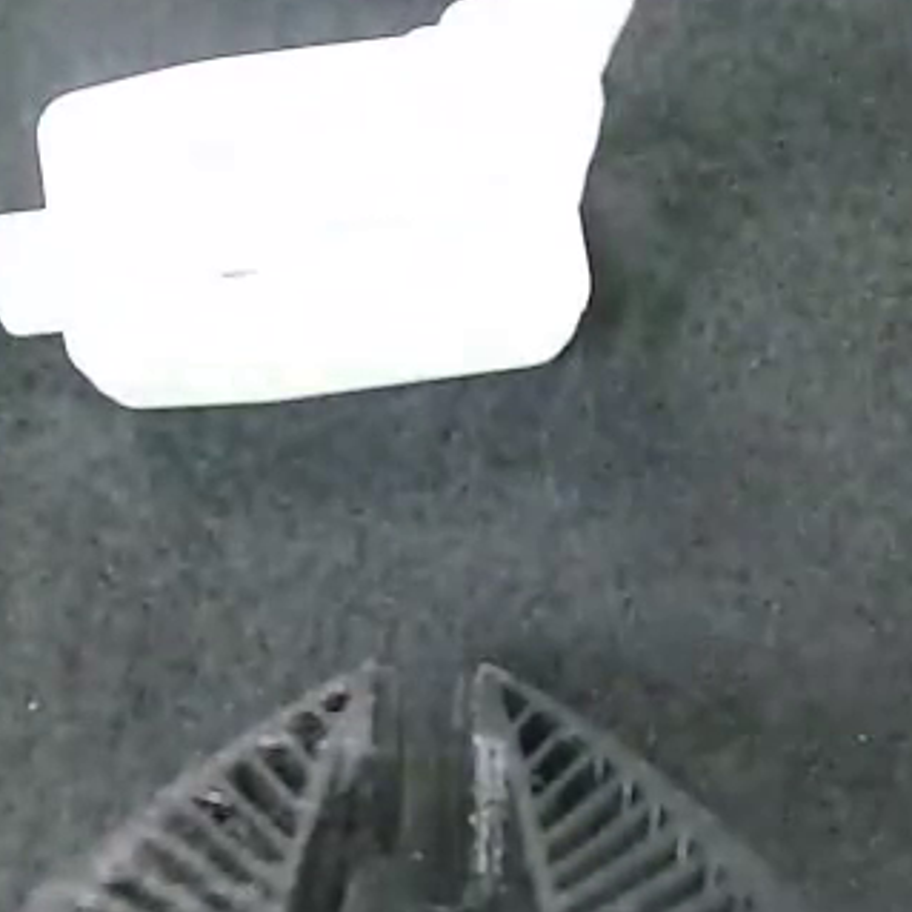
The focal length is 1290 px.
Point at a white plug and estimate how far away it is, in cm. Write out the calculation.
Position in the image: (315, 221)
Edges: (291, 54), (441, 375)
Size in the image = √((441 − 291)² + (375 − 54)²) = 354 px
Actual size ≈ 3.2 cm
Depth = focal length × actual size / size in the image = 1290 × 3.2 / 354 = 11.7 cm
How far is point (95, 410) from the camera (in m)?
0.135
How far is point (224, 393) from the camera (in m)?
0.127
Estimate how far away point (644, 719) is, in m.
0.135
